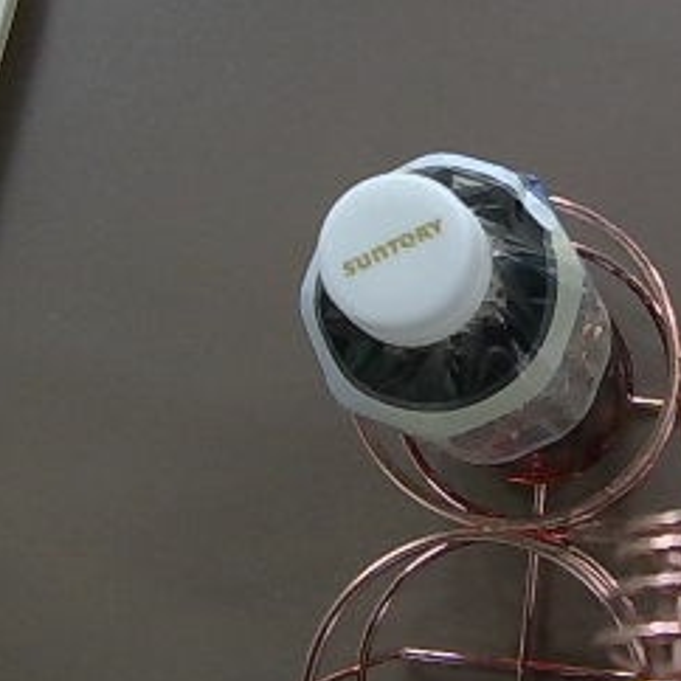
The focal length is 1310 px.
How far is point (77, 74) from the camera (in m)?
0.486
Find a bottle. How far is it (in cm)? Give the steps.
Location: (460, 325)
Edges: (336, 394), (582, 271)
Apparent size = √((582 − 336)² + (394 − 271)²) = 275 px
Physical size ≈ 6.5 cm
Depth = focal length × physical size ÷ apparent size = 1310 × 6.5 ÷ 275 = 31.0 cm
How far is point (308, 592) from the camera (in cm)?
44.1
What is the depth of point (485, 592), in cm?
43.5
